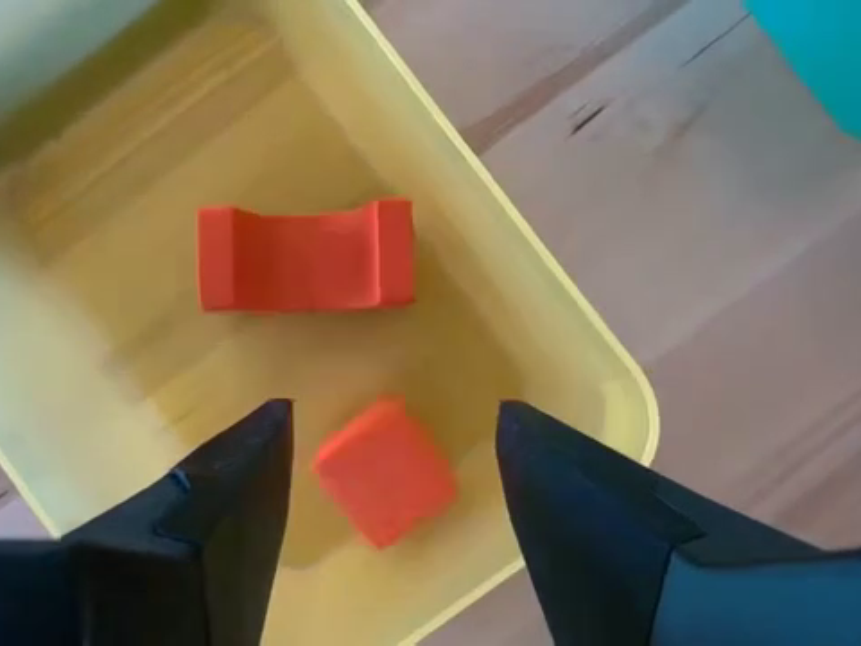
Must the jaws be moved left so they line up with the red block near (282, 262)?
Yes.
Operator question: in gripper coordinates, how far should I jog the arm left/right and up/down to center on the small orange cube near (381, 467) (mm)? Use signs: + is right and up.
(-2, -40)
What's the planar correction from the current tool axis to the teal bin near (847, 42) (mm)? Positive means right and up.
(131, 76)
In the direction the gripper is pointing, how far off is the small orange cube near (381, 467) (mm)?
48
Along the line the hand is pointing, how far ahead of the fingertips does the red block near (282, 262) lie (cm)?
6.8
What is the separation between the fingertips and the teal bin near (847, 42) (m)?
0.174
